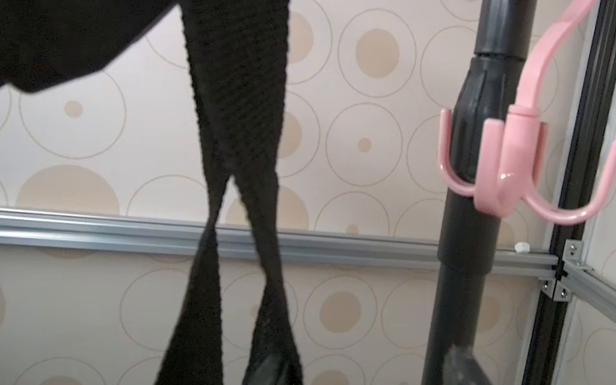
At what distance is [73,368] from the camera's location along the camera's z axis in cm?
56.4

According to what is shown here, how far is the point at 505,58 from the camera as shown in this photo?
0.514 ft

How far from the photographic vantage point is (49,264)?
527 mm

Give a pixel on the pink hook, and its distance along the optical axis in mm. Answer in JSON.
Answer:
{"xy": [511, 159], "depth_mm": 143}

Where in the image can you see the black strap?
[230, 35]

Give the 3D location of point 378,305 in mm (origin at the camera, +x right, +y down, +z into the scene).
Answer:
(103, 146, 584)

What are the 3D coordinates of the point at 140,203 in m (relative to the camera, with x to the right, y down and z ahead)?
(-0.192, 0.008, 0.516)

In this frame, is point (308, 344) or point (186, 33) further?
point (308, 344)

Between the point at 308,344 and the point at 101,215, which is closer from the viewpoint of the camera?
the point at 101,215

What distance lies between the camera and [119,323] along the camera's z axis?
1.818 ft

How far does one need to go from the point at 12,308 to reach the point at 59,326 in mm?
53

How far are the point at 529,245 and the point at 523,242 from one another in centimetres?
3.2

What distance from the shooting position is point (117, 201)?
1.684ft

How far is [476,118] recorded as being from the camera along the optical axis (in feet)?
0.526

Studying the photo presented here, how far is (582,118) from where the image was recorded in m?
0.523

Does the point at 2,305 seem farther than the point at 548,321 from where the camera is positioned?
No

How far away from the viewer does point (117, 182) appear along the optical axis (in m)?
0.507

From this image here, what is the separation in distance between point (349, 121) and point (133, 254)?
301 mm

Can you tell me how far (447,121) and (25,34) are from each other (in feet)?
0.467
